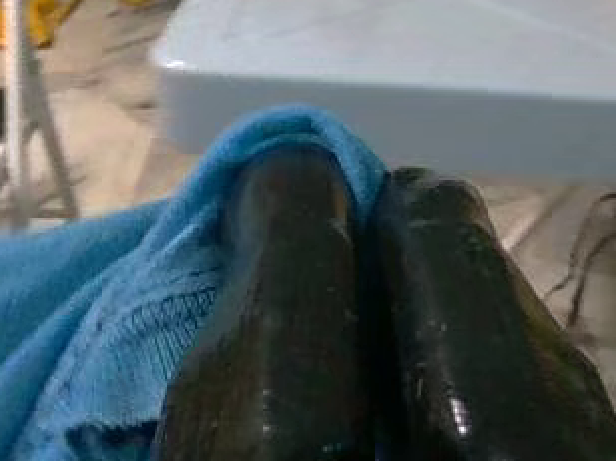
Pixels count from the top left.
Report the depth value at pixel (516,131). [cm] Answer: 34.5cm.
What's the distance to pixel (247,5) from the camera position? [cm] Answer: 38.5cm.
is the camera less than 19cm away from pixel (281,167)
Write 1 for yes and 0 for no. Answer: 1
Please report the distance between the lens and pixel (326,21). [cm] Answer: 37.2cm.
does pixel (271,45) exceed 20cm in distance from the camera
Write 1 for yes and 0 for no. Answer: 1
